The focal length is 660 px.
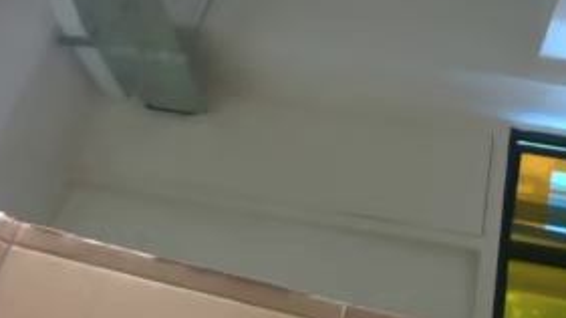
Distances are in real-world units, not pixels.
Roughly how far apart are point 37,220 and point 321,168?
124.8 centimetres

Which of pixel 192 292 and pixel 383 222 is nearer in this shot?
pixel 192 292

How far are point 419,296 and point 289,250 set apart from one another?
1.897ft

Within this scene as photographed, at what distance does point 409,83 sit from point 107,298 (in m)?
1.986

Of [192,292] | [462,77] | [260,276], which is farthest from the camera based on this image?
[260,276]

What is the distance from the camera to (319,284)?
106.57 inches

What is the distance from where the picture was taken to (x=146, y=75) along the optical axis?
9.771 feet

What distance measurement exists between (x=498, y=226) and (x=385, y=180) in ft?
1.711

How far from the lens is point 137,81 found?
3052 mm

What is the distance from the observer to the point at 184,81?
115.65 inches

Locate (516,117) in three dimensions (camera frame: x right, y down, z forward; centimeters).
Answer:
(101.8, -17.9, 273.4)

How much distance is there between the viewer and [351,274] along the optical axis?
2.704m

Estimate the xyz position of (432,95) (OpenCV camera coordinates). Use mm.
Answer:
(643, -272, 2742)

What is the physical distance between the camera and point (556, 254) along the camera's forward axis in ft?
8.680

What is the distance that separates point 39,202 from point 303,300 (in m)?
2.323

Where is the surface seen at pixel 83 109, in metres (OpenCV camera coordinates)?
(-0.927, -0.237, 3.238)

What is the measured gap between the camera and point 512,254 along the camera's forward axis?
2.685 m

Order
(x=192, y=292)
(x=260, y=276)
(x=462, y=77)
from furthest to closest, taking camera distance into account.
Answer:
1. (x=260, y=276)
2. (x=462, y=77)
3. (x=192, y=292)

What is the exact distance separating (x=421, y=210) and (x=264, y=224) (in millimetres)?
676

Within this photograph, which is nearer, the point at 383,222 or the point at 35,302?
the point at 35,302

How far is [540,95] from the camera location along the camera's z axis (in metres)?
2.537

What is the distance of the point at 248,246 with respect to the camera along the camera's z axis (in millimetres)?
2819
